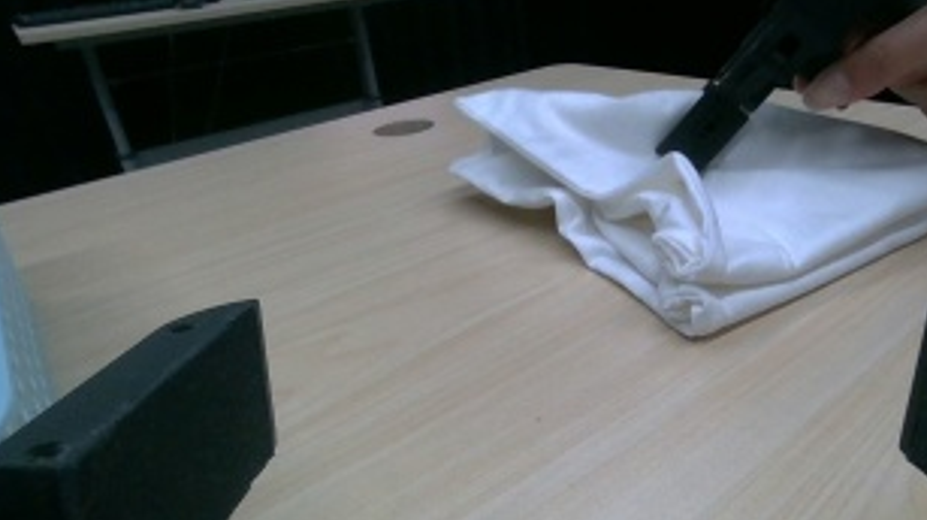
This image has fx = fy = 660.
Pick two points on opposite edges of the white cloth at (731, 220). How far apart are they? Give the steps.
Physical size: about 21.6 cm
Endpoints: (454, 170), (891, 249)
Size in the image = sqrt((891 - 454)^2 + (249 - 170)^2) = 444 px
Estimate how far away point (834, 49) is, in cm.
26.9
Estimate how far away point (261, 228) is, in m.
0.37
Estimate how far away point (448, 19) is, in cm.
194.0
